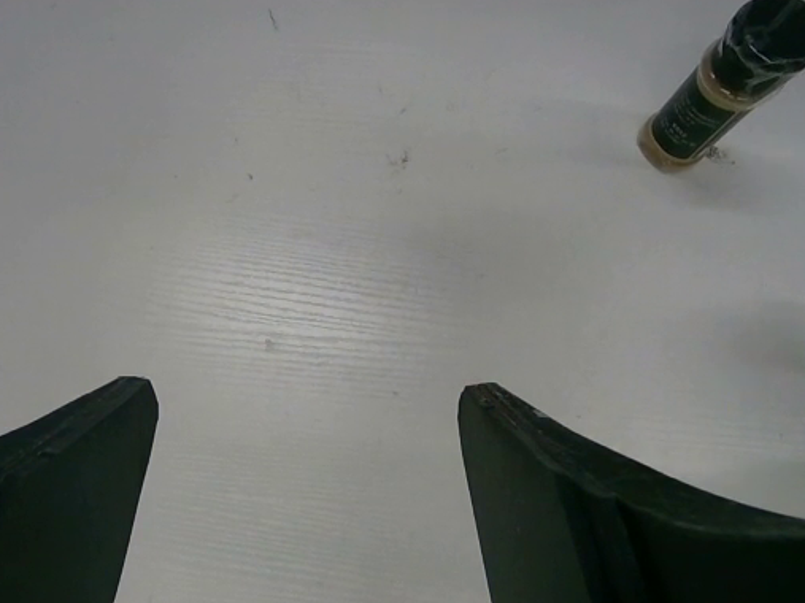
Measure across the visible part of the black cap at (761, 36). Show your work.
Real size ≈ 3.7 cm
Opposite edges: (743, 7), (786, 75)
Size in the image = √((786 − 743)² + (75 − 7)²) = 80 px
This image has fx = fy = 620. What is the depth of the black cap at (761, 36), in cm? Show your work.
Depth = focal length × real size ÷ size in the image = 620 × 3.7 ÷ 80 = 28.7 cm
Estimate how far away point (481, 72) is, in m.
0.394
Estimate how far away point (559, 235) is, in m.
0.365
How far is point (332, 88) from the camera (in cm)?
39.2
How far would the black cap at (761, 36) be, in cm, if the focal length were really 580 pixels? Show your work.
Depth = focal length × real size ÷ size in the image = 580 × 3.7 ÷ 80 = 26.8 cm
